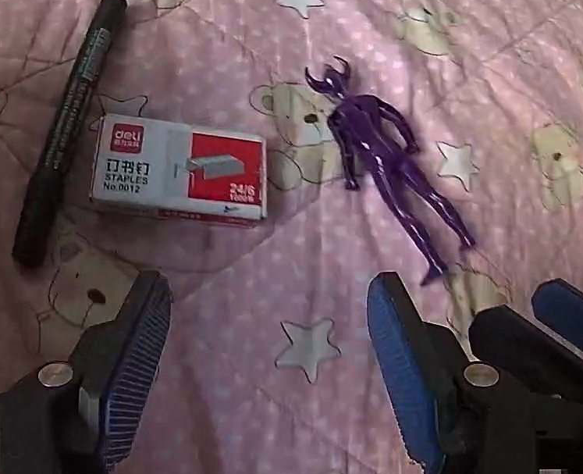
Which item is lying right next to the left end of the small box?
A black marker is lying next to the left end of the box.
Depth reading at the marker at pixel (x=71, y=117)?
Roughly 181 mm
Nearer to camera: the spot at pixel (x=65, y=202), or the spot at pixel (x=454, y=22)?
The spot at pixel (x=65, y=202)
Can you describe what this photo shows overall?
A black marker, a red and white box of staples and a shiny purple horned figure are laid out on a pink quilt printed with bears and stars. Dark gripper fingers with blue ridged pads reach in from the bottom of the picture.
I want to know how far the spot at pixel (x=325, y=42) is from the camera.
Roughly 246 mm
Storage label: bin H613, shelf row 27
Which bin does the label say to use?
The label says to use bin H613.
